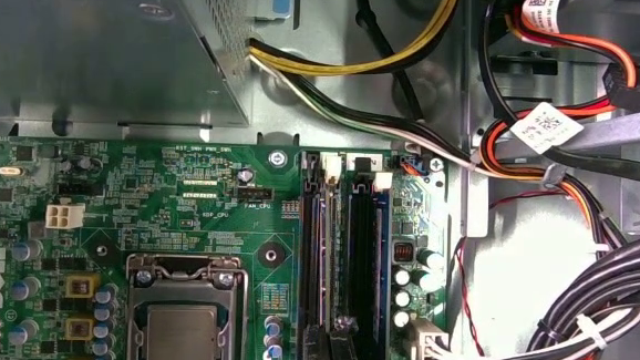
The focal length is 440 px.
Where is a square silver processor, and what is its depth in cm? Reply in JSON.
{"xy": [182, 339], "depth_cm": 18.9}
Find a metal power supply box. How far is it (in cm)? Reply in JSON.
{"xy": [71, 12], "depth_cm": 7.3}
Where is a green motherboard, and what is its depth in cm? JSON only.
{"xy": [226, 189], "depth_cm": 19.8}
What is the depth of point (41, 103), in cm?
16.0
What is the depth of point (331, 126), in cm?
20.9
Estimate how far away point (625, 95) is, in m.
0.130
